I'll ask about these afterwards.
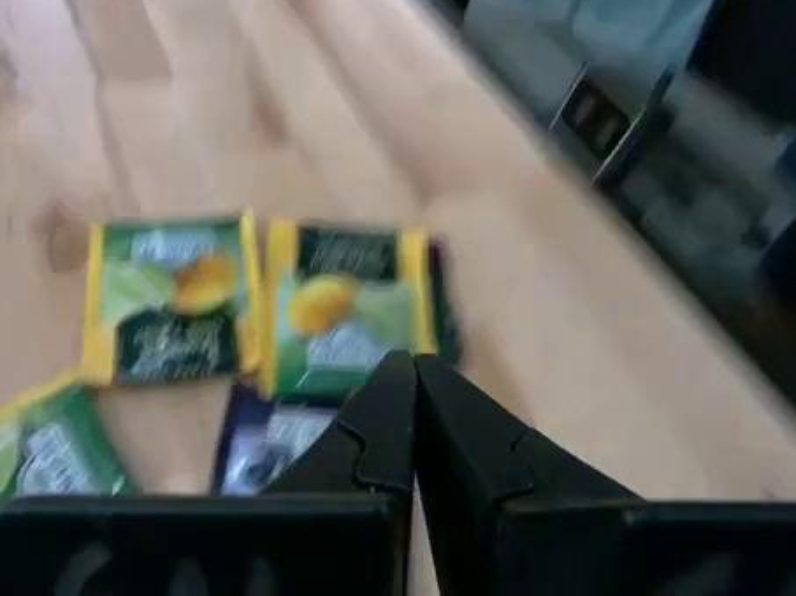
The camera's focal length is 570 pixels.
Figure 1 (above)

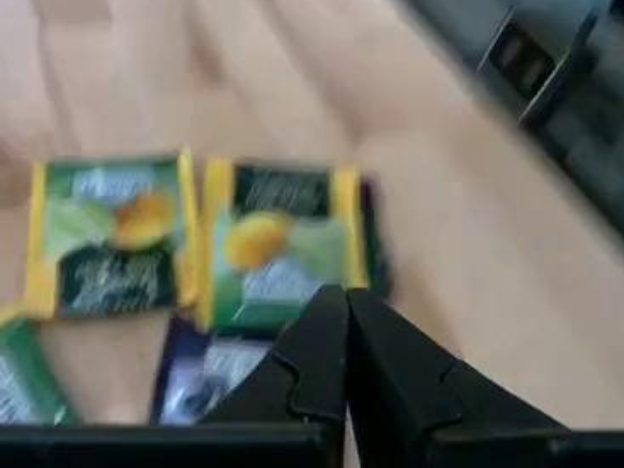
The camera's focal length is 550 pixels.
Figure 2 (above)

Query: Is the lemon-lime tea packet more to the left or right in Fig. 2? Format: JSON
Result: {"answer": "left"}
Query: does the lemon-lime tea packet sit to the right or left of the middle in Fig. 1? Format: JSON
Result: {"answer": "left"}
